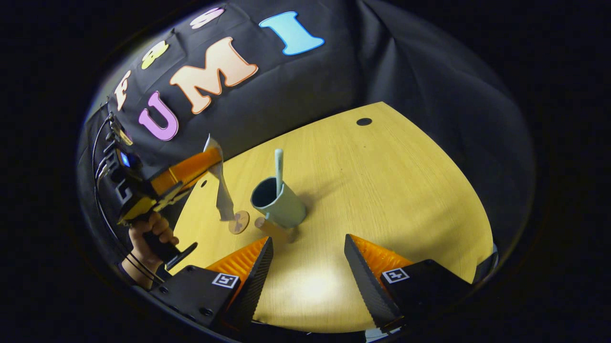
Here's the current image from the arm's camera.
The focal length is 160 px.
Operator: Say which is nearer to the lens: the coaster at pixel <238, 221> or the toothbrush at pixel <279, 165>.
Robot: toothbrush
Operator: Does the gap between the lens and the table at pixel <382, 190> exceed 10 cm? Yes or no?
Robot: Yes.
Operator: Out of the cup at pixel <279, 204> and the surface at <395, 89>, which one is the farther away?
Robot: surface at <395, 89>
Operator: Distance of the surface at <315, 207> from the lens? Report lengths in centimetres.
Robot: 31.5
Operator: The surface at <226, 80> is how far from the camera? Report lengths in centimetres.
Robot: 46.2
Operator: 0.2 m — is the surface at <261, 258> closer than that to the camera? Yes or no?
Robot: Yes.
